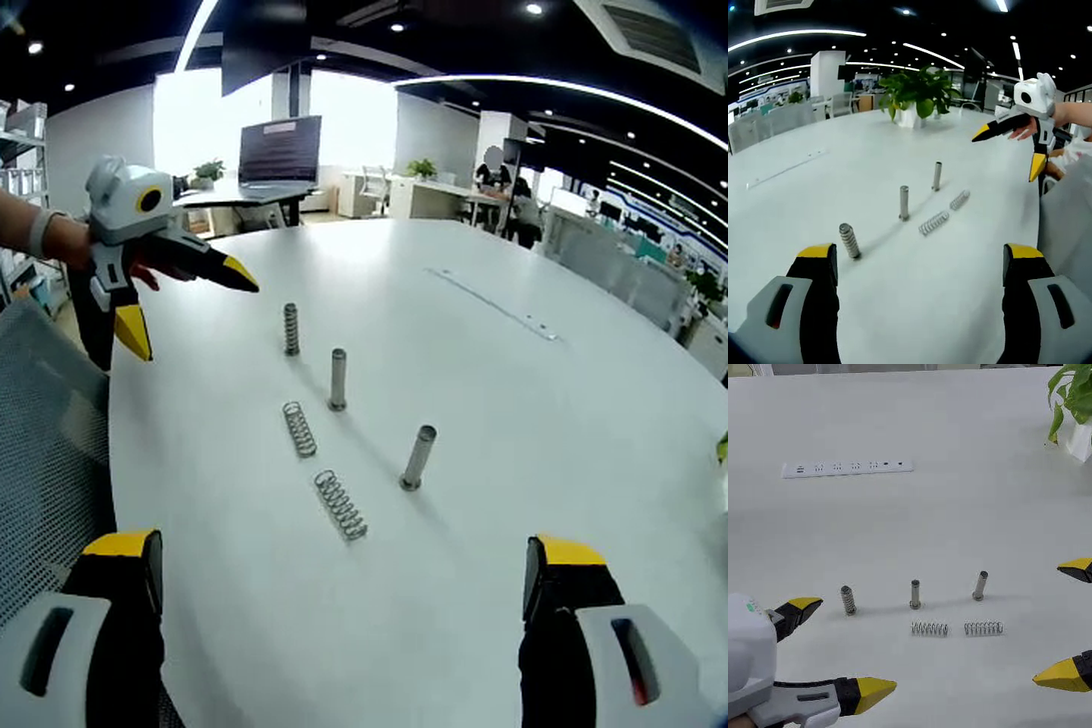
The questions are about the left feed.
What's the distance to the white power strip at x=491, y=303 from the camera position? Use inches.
20.6 inches.
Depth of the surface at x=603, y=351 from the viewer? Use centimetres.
45.3 centimetres.
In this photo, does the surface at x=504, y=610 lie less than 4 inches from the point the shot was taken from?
No.
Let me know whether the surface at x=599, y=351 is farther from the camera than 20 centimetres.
Yes.
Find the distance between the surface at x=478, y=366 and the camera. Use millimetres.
366 millimetres.
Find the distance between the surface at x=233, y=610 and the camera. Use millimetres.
137 millimetres.
